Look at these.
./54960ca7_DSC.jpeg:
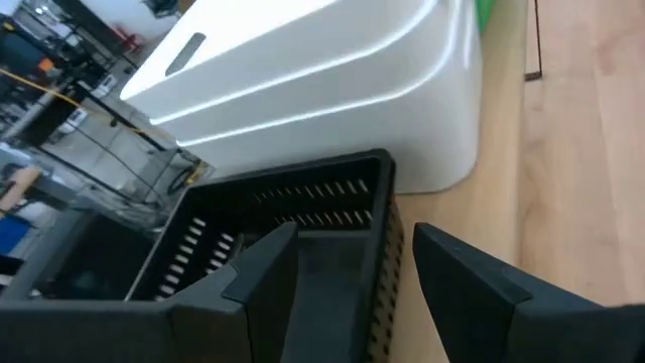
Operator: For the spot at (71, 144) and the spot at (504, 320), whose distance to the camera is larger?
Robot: The spot at (71, 144)
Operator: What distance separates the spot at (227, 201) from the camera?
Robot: Approx. 0.22 meters
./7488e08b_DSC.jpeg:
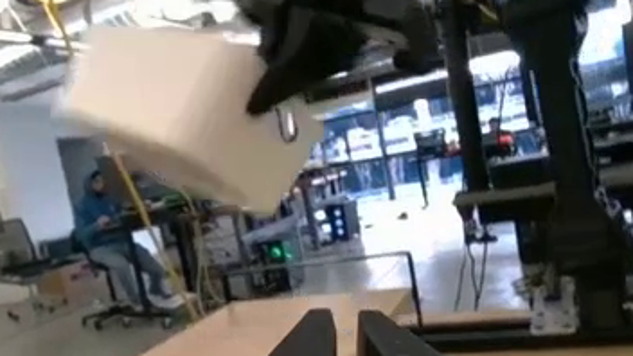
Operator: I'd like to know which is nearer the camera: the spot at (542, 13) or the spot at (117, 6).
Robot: The spot at (542, 13)
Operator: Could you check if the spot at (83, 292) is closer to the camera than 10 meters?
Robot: Yes
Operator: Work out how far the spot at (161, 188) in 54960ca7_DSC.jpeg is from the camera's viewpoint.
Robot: Approx. 2.73 meters
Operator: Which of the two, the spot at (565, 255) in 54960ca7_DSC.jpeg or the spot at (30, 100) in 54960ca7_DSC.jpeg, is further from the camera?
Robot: The spot at (30, 100) in 54960ca7_DSC.jpeg
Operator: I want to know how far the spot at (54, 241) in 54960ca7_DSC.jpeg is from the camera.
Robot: Approx. 1.95 meters
